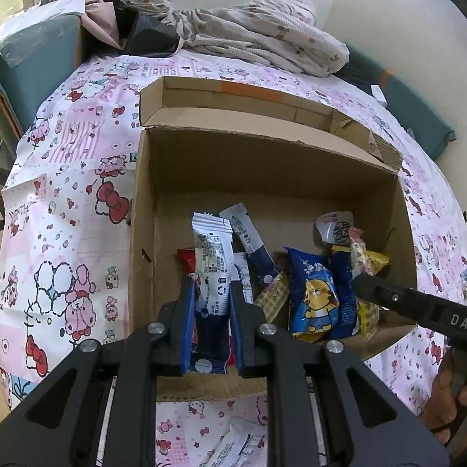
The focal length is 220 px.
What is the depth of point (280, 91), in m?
0.284
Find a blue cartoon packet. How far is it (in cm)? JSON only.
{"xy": [313, 292], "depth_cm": 20.2}
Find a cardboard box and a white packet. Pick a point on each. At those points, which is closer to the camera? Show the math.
Cardboard box: at (203, 159), depth ≈ 18.3 cm
White packet: at (213, 232), depth ≈ 11.9 cm
Depths: 11.9 < 18.3
Closer: white packet
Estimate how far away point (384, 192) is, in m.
0.210
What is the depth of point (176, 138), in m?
0.154
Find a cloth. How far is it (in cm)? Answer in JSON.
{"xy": [64, 257], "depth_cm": 21.6}
